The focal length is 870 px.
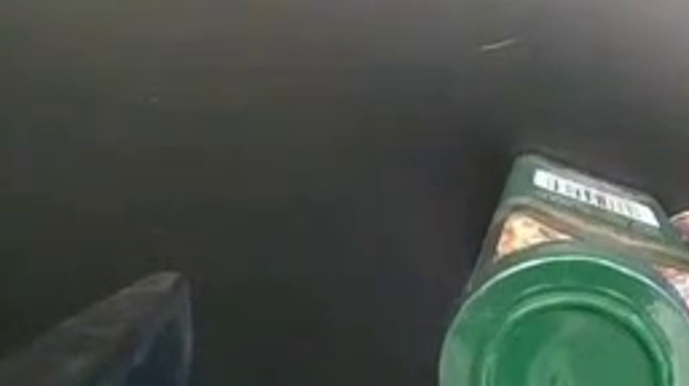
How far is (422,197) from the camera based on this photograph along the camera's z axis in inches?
10.06

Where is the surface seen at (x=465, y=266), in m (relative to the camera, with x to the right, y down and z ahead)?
(0.036, 0.022, 0.256)

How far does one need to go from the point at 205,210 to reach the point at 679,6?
0.152 metres

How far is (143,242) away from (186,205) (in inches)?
0.78

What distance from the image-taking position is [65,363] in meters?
0.080

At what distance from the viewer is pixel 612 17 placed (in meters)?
0.233

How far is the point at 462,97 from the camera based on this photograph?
24.8 centimetres

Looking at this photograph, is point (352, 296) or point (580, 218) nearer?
point (580, 218)

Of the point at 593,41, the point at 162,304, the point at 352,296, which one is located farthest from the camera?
the point at 352,296

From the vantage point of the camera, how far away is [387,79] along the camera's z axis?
25.2 cm

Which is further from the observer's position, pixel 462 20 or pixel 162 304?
pixel 462 20

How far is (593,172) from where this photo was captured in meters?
0.242

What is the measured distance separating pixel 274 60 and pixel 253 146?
0.088 ft

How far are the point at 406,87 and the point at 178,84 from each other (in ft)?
0.233

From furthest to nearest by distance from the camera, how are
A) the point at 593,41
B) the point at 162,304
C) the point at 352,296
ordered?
1. the point at 352,296
2. the point at 593,41
3. the point at 162,304

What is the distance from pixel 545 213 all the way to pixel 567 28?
0.079m

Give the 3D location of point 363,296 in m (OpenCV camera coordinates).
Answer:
(0.006, 0.031, 0.265)

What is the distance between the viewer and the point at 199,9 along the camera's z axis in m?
0.263

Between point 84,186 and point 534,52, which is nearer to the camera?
point 534,52

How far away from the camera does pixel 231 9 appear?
26.1cm

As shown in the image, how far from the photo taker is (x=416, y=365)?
0.265 m

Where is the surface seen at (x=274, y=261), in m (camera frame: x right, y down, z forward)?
(-0.021, 0.021, 0.271)

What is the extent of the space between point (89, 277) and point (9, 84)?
0.067m
